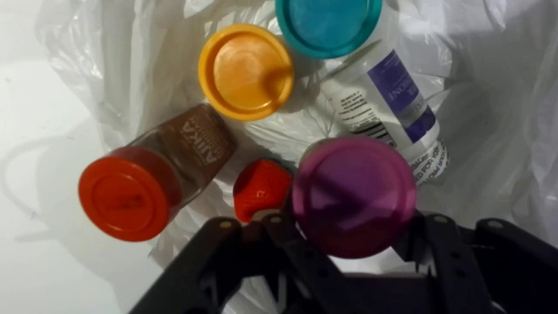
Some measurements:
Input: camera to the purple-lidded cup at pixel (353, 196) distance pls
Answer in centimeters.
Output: Its depth is about 13.2 cm.
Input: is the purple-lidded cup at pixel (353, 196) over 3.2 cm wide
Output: Yes
